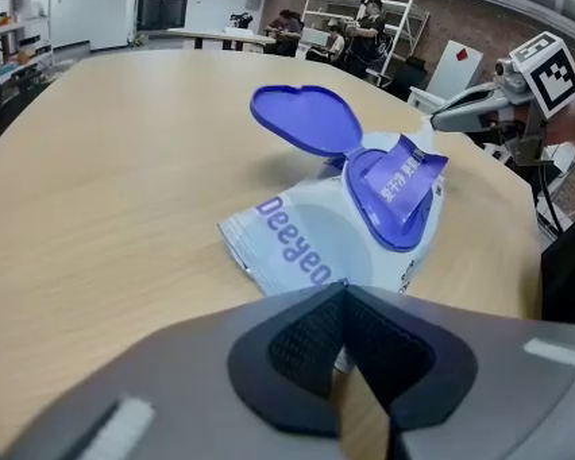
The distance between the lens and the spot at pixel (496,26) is 96.8 cm.
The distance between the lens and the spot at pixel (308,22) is 351.0 cm.
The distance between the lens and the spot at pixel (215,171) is 18.5 cm.
